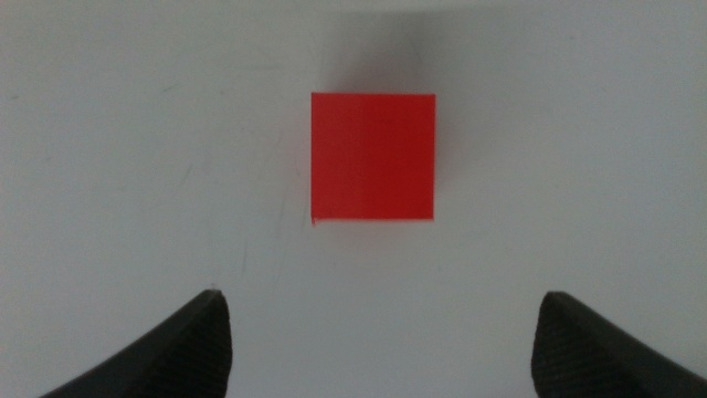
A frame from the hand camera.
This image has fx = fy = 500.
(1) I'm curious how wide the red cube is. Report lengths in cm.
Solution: It measures about 4.7 centimetres.
